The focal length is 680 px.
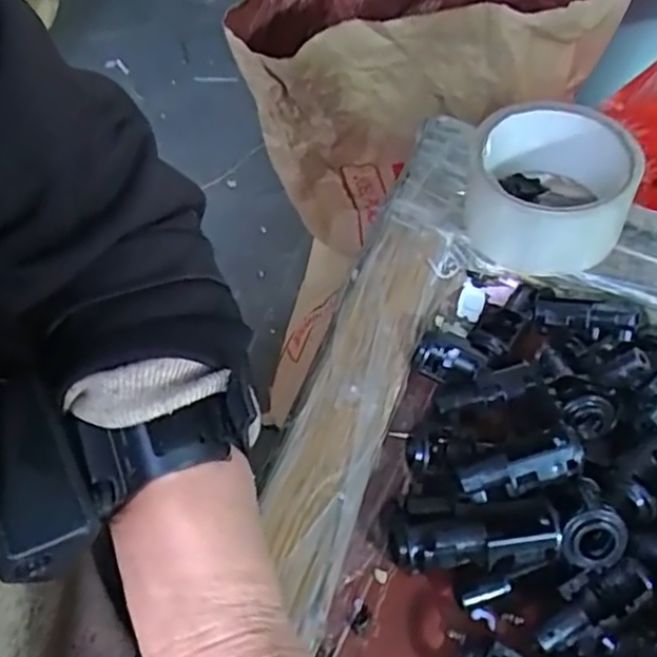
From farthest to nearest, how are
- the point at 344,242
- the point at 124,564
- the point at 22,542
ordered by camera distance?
the point at 344,242, the point at 124,564, the point at 22,542

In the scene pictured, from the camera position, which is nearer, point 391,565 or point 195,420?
point 195,420

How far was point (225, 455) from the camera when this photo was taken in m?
0.250

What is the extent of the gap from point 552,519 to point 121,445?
179mm

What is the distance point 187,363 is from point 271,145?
64.4 centimetres

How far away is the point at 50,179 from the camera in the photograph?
24.1cm

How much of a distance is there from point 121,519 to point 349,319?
0.164 meters

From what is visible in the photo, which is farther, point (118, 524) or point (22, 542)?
point (118, 524)

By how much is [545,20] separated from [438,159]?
0.263 metres

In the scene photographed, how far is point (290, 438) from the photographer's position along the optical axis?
0.324 meters

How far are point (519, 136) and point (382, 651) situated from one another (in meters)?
0.288

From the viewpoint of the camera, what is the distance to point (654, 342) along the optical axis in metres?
0.375

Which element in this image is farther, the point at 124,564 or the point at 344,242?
the point at 344,242

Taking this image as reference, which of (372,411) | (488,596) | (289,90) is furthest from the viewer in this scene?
(289,90)

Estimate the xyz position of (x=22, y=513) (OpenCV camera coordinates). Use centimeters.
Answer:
(-9.8, 5.9, 22.0)

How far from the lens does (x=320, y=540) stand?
29.9cm

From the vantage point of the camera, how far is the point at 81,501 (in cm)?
23.0

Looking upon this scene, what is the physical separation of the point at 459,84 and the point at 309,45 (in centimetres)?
15.5

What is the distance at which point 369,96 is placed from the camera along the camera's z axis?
2.315 ft

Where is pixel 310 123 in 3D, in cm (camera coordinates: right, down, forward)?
(-2.0, -22.8, 75.3)

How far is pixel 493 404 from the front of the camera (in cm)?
33.9

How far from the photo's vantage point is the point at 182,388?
24.1cm

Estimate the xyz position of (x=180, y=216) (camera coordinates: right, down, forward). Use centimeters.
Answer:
(-6.0, -4.6, 27.8)
